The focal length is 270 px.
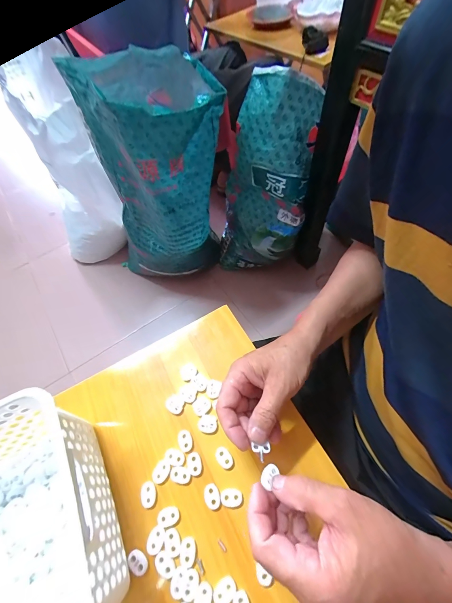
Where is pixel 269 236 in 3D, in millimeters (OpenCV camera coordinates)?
(134, -202, 836)

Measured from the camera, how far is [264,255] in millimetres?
902

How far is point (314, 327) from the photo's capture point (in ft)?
1.00

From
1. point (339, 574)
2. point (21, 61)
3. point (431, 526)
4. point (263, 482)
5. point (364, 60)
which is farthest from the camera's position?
point (21, 61)

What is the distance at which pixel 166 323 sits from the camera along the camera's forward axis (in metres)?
1.02

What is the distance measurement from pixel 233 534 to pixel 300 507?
0.11m

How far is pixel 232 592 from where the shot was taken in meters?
0.25

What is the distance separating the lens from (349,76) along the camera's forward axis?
524 mm

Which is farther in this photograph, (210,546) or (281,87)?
(281,87)

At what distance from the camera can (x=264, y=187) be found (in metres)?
0.74

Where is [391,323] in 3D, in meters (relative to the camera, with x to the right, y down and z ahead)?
(0.162, 0.022, 0.263)

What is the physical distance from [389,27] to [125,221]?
76.3cm

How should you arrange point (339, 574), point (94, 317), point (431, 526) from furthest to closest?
point (94, 317)
point (431, 526)
point (339, 574)

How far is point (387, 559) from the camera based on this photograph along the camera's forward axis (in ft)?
0.58

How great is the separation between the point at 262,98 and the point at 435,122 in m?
0.56

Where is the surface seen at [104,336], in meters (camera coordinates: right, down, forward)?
(-0.481, 0.140, 1.060)

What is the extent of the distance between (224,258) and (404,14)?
723 millimetres

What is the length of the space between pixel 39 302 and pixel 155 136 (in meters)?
0.89

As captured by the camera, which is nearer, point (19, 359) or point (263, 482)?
point (263, 482)

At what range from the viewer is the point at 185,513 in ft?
0.94

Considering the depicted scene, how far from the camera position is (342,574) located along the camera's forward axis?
174 mm

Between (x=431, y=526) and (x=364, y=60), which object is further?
(x=364, y=60)

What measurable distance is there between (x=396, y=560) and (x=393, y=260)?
218mm
